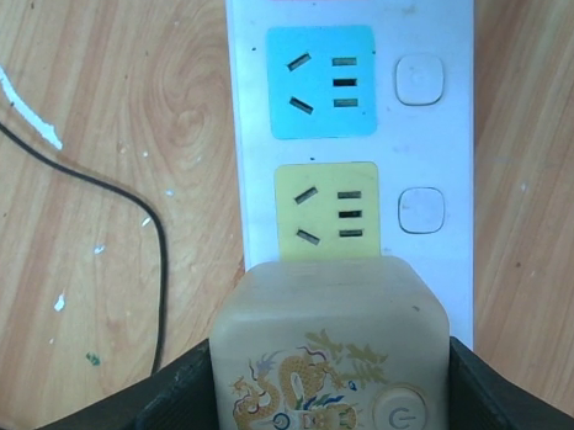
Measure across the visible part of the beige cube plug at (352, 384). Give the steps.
Real size ≈ 5.4 cm
Opposite edges: (216, 393), (446, 378)
Apparent size = √((446 - 216)² + (393 - 378)²) = 230 px
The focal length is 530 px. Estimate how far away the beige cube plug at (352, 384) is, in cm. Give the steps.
Distance = focal length · real size / apparent size = 530 · 5.4 / 230 = 12.4 cm
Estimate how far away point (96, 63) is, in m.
0.19
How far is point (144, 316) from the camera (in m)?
0.21
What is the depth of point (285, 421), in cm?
12.4
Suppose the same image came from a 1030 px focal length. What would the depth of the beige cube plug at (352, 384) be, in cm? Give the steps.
Distance = focal length · real size / apparent size = 1030 · 5.4 / 230 = 24.2 cm
